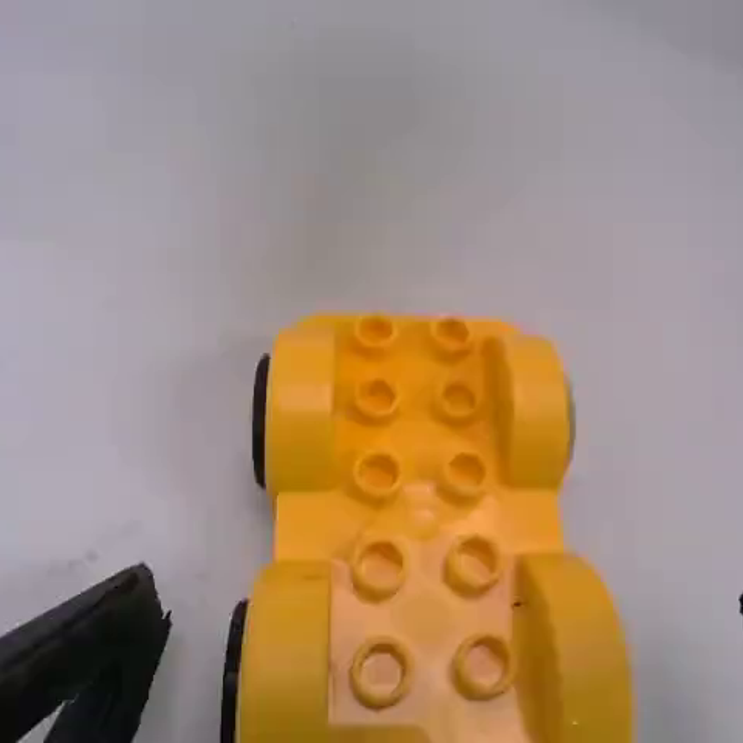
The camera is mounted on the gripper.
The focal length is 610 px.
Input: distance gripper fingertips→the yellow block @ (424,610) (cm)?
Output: That's about 0.7 cm.
